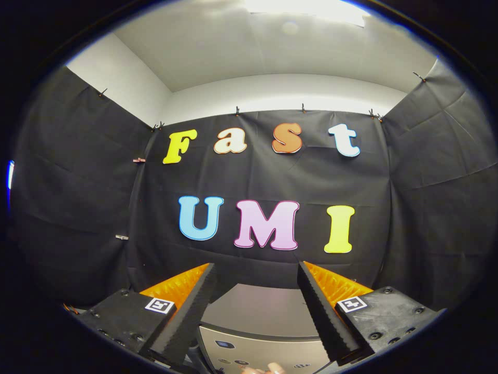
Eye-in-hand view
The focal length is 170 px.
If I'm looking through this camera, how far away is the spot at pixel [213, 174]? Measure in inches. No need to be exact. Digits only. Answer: 42
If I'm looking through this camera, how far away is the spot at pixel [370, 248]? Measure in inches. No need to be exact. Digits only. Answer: 26
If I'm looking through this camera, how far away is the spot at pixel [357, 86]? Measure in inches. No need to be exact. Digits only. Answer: 47
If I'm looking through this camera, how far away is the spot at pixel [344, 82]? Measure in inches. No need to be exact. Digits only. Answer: 49
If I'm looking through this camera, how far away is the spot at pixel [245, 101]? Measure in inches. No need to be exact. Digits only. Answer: 56
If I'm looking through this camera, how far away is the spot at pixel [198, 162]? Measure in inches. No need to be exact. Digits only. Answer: 44
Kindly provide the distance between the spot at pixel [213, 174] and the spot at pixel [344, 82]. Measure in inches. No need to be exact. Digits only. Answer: 68
